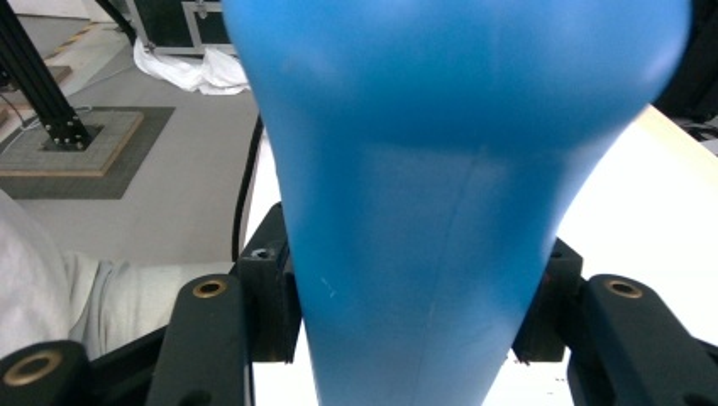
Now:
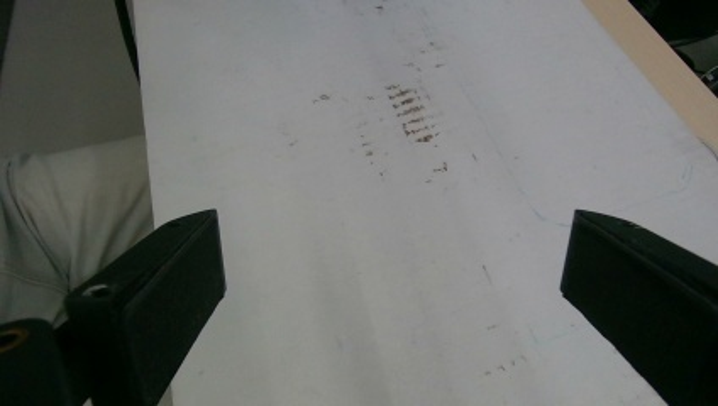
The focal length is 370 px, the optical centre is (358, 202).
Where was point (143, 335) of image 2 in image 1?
on the gripper
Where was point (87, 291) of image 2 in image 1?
on the gripper
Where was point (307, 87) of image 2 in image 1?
hidden
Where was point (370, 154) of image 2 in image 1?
hidden
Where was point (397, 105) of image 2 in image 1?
hidden
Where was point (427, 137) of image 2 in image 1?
hidden
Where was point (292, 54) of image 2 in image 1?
hidden
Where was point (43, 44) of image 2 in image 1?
[172, 161]
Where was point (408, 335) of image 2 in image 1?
out of view
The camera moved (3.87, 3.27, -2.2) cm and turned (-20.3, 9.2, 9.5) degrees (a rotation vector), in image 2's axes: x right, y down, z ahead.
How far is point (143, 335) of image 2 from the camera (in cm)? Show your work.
In image 1: it moves with the camera, so can't triangulate
Depth by eye ≈ 6.2 cm
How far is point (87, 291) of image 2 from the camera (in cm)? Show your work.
In image 1: it moves with the camera, so can't triangulate
Depth by eye ≈ 6.0 cm
